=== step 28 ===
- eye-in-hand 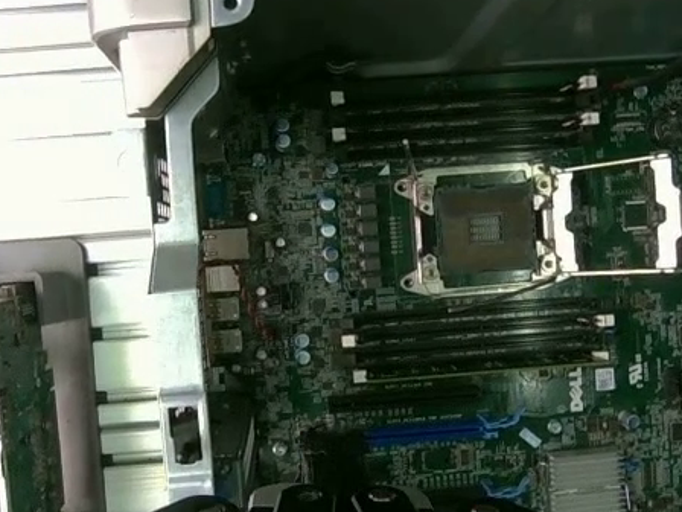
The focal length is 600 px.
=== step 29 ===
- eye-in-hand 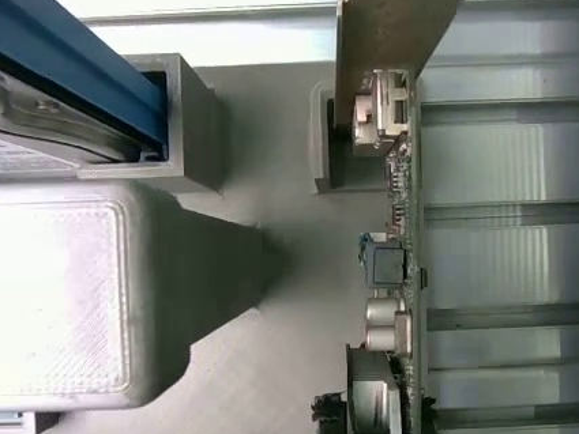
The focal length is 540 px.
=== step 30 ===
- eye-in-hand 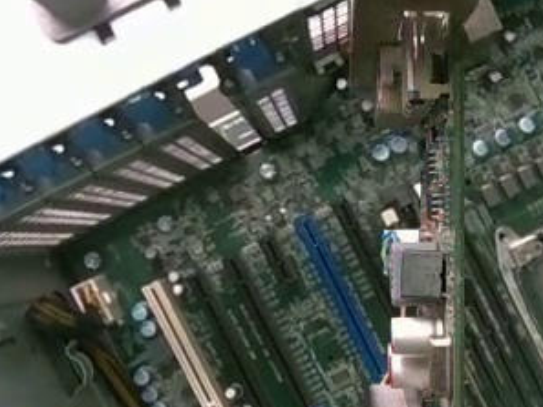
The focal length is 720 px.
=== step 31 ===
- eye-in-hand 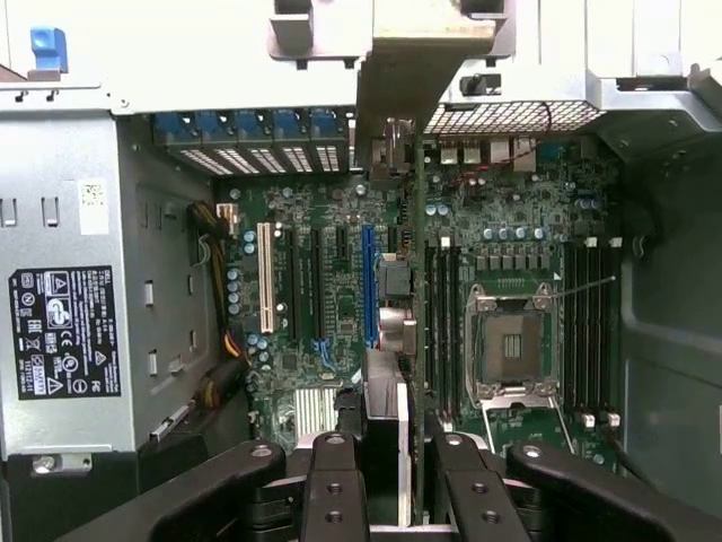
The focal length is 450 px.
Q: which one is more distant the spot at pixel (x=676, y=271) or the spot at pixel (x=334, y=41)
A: the spot at pixel (x=334, y=41)
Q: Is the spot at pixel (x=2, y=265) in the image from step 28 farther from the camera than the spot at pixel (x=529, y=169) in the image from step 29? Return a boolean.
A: true
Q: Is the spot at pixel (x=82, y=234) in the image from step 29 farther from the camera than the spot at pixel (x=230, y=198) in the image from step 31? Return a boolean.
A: false
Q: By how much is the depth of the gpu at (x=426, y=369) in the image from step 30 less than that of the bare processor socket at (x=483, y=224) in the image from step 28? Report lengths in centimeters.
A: 22.2 cm
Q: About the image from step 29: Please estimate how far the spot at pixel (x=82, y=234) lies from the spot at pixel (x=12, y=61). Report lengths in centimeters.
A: about 5.1 cm
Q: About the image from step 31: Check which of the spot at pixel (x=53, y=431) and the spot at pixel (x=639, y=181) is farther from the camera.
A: the spot at pixel (x=639, y=181)
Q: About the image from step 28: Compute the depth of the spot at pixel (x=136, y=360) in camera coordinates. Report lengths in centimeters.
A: about 36.0 cm
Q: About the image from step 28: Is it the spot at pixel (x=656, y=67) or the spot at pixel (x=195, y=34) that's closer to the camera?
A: the spot at pixel (x=195, y=34)
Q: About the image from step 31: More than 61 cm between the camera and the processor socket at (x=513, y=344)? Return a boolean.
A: false
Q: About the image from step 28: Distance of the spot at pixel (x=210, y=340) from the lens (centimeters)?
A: about 32.6 cm
